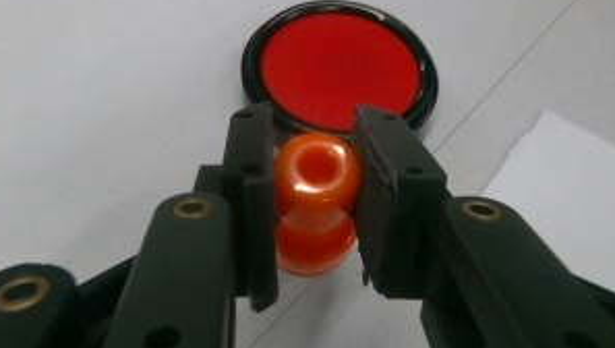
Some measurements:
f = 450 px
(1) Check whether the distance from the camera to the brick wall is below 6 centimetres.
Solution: Not found
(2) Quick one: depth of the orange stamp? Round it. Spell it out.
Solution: Ten centimetres
